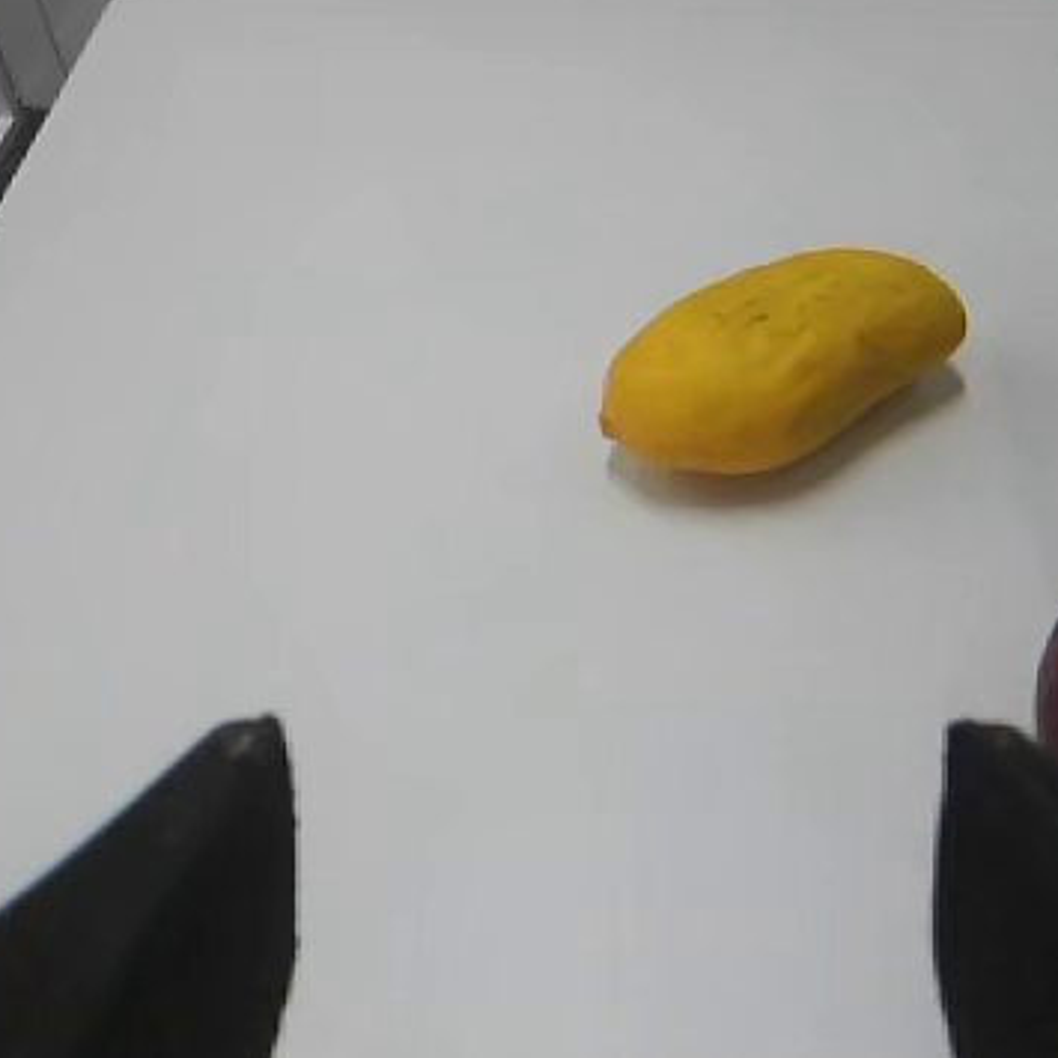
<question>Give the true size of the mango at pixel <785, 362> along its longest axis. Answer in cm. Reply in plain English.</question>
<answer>Roughly 11.9 cm at its longest.</answer>
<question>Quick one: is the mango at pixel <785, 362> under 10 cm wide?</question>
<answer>yes</answer>
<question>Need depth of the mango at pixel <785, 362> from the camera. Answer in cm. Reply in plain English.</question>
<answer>I'd say 43.8 cm.</answer>
